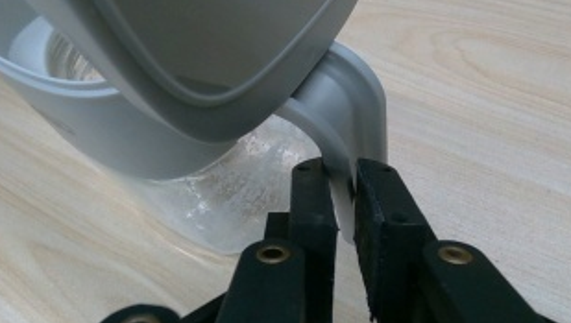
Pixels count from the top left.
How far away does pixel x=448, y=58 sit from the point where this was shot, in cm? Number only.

20.7

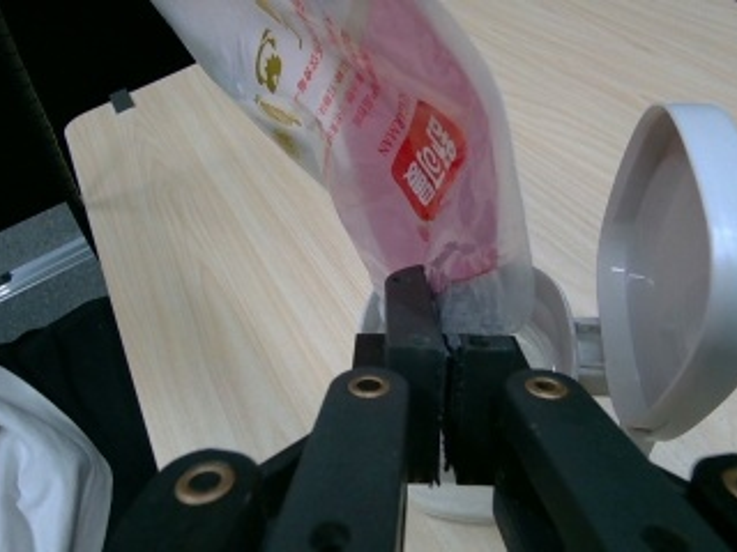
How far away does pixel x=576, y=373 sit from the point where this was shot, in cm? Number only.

15.7

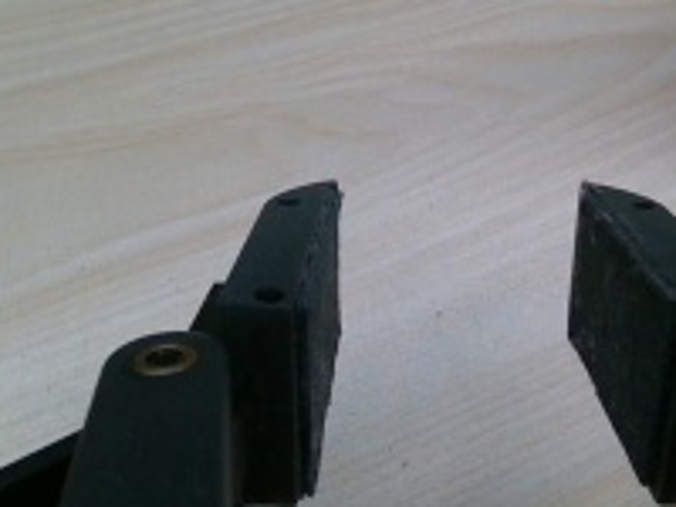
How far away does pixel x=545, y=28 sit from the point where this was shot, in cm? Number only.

21.9

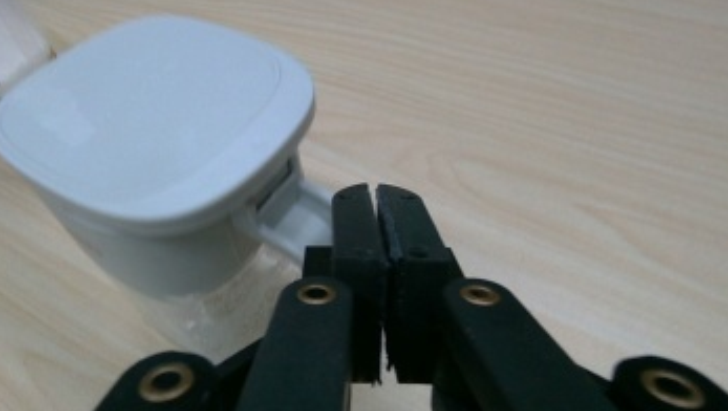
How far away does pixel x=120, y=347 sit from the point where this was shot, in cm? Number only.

19.7

